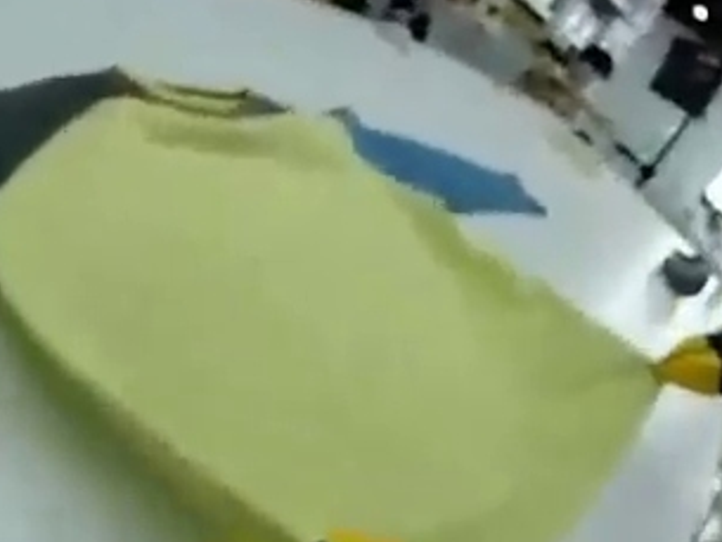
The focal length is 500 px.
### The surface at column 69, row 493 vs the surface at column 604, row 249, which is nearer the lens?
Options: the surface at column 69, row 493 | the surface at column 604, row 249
the surface at column 69, row 493

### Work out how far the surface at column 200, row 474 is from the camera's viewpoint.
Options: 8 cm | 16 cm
16 cm

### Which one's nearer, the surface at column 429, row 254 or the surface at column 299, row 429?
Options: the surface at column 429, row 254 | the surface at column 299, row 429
the surface at column 299, row 429

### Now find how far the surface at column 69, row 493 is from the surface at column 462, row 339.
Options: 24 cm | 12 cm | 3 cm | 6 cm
24 cm

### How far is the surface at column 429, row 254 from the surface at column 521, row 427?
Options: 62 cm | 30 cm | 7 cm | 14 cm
14 cm

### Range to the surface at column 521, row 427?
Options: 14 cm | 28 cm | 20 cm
28 cm

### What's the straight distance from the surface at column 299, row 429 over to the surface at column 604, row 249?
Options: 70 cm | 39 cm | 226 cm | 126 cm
70 cm

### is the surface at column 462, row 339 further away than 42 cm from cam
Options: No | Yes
No

